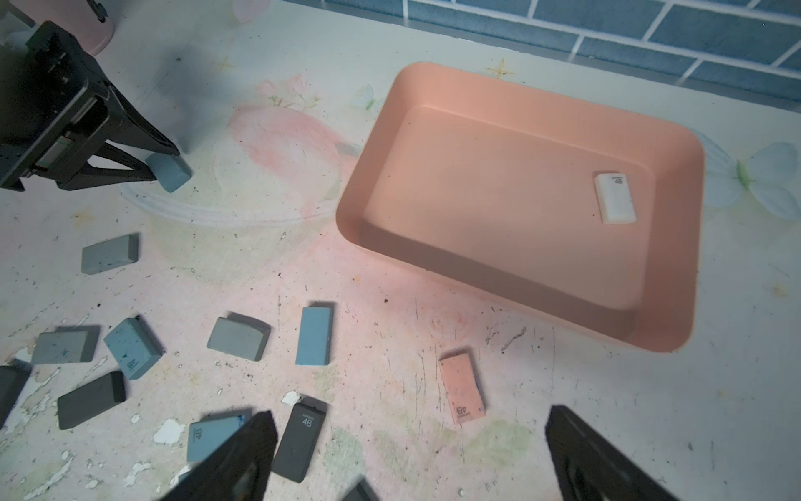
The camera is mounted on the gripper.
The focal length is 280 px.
The real-world width of the speckled pink eraser at (463, 395) is close to 2.4cm.
From where the picture was taken, the blue eraser at (134, 350) is about 23.9cm away.
Measured across, the white eraser at (615, 202) comes to 2.9cm.
The image puts the white eraser at (615, 202) at a depth of 25.9cm.
The depth of the speckled pink eraser at (463, 395) is 21.7cm.
